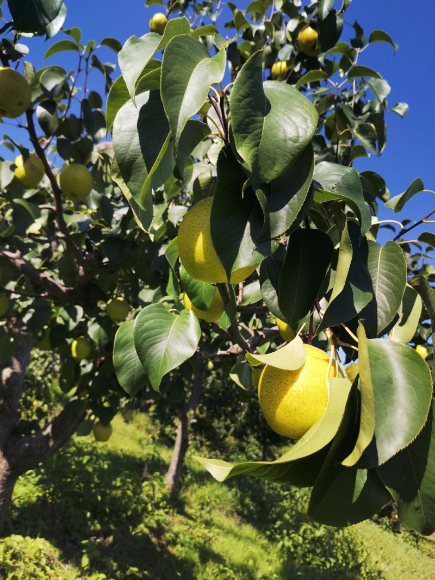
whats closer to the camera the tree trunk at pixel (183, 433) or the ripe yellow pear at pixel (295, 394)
The ripe yellow pear.
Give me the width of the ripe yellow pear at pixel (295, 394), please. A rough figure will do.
3 inches.
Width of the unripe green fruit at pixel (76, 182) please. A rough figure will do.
3 inches.
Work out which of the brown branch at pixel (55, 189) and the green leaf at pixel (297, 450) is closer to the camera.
The green leaf.
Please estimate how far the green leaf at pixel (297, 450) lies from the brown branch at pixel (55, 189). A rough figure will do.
30 inches.
